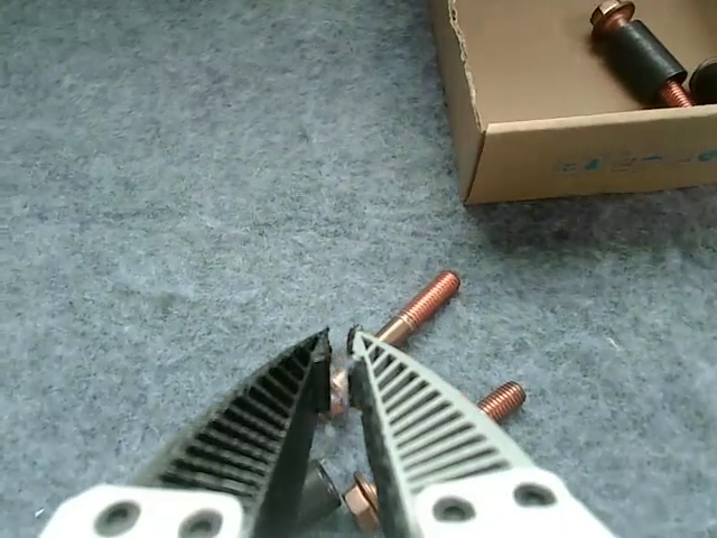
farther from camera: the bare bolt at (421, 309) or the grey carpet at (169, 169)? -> The grey carpet
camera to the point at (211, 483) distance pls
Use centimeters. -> Approximately 8.3 cm
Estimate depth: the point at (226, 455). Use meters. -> Approximately 0.088 m
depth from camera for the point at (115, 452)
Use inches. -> Approximately 7.5 in
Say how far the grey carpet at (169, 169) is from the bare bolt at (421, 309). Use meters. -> Approximately 0.137 m
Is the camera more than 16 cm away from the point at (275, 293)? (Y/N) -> Y
